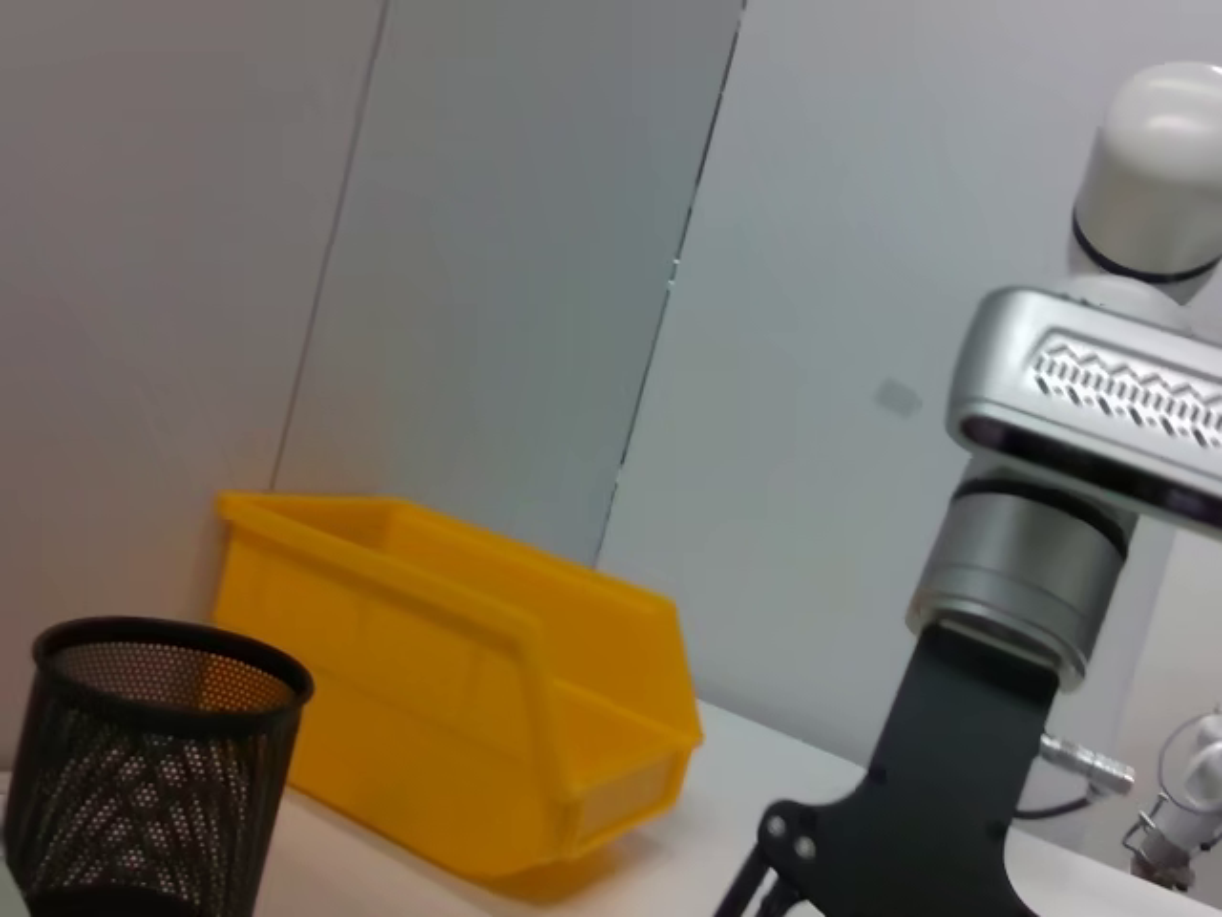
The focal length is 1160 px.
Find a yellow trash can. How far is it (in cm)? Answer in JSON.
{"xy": [461, 698], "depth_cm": 48.8}
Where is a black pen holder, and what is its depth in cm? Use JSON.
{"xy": [144, 767], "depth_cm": 32.5}
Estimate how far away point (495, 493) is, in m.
0.776
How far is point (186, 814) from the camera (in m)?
0.333
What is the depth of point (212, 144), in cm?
49.5
